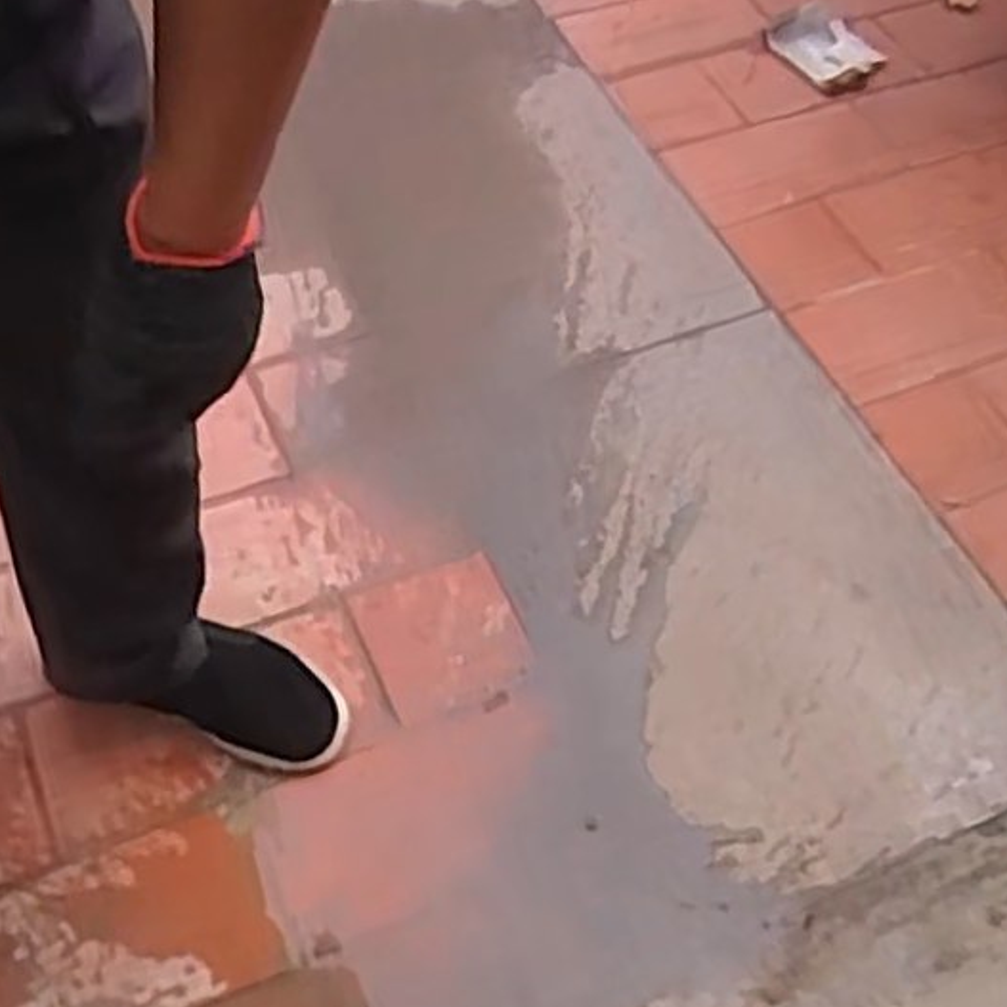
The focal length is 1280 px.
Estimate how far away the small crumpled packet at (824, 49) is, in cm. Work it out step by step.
Opposite edges: (780, 15), (863, 84)
Actual span ≈ 15.1 cm
Apparent span = sqrt((863 - 780)^2 + (84 - 15)^2) = 108 px
Depth = focal length * actual span / apparent span = 1280 * 15.1 / 108 = 179.0 cm
